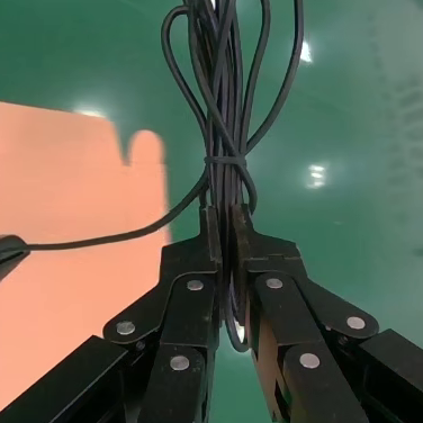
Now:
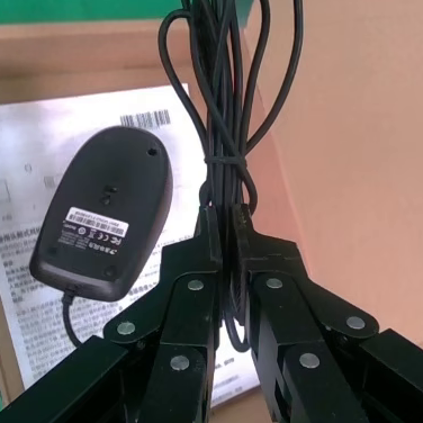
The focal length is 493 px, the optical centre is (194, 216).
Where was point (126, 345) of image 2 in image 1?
on the gripper
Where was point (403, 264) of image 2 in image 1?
[46, 331]
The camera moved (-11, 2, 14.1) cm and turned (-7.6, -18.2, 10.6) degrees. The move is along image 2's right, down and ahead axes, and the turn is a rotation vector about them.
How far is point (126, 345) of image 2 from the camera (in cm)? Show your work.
In image 1: it moves with the camera, so can't triangulate
Estimated depth ≈ 9.8 cm
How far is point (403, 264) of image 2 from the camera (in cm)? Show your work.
In image 1: (46, 331)
Lens distortion: small
Without the rotation = (46, 331) rotated by (7.6, 18.2, -10.6) degrees = (224, 270)
Shift in x = 224 - 403 = -179 px
Pixels from centre = 224 - 194 = 30 px
Depth = (focal length · move right - pixels from centre · move ahead) / shift = (493 · (-11) - 30 · 14.1) / (-179) = (-5423 - 423) / (-179) = -5846 / (-179) = 32.7 cm
